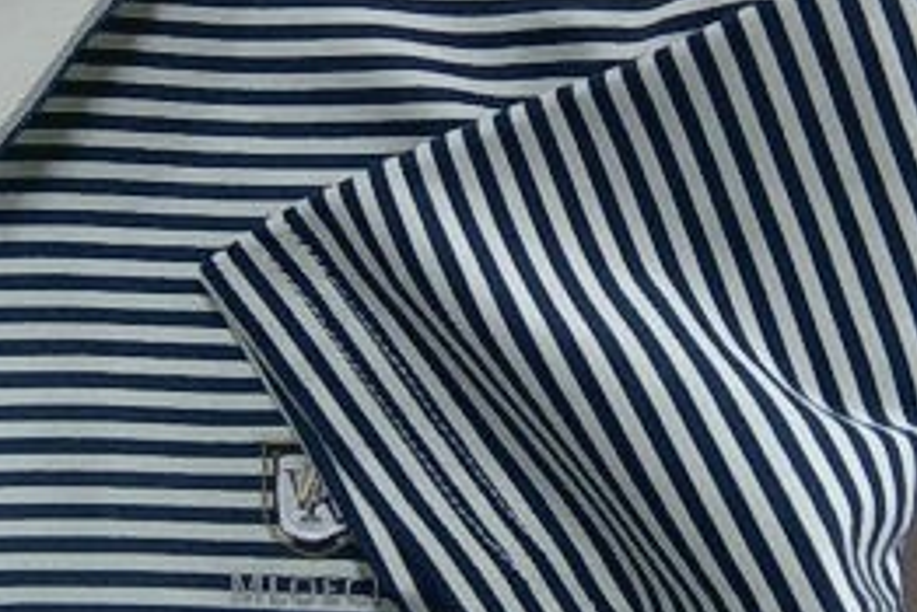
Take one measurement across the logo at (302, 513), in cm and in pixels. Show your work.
Real size ≈ 2.3 cm
Opposite edges: (268, 445), (323, 555)
Size in the image = √((323 - 268)² + (555 - 445)²) = 123 px
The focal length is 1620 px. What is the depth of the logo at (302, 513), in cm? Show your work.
Distance = focal length × real size / size in the image = 1620 × 2.3 / 123 = 30.3 cm
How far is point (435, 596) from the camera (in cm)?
29.3
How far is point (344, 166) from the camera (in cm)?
30.9
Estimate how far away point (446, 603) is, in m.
0.288
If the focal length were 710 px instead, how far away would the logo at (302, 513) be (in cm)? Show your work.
Distance = focal length × real size / size in the image = 710 × 2.3 / 123 = 13.3 cm
